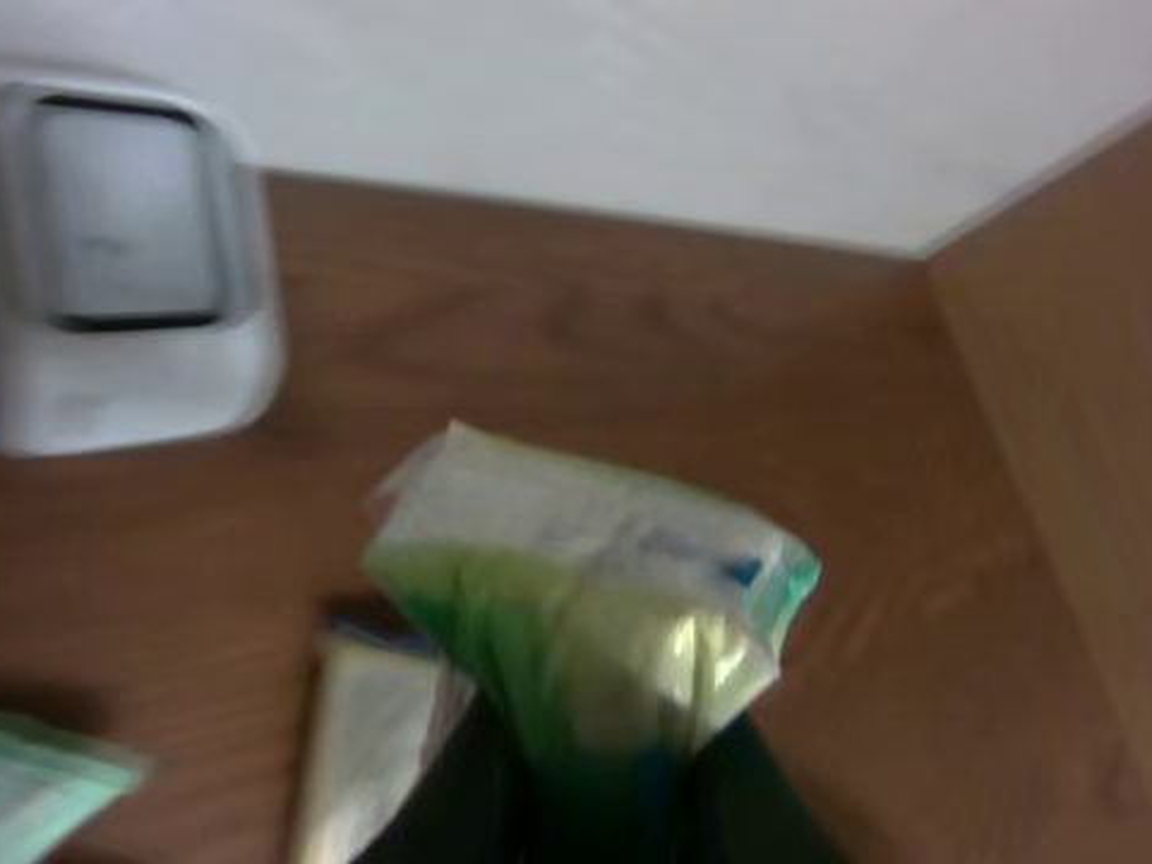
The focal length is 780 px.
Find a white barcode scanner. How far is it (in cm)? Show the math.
Location: (109, 207)
Edge pixels: (88, 79), (145, 442)
Apparent size = sqrt((145 - 88)**2 + (442 - 79)**2) = 367 px
Real size ~ 13.5 cm
Depth = focal length * real size / apparent size = 780 * 13.5 / 367 = 28.7 cm
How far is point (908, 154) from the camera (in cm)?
63.0
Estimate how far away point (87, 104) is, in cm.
27.6
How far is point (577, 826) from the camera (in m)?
0.07
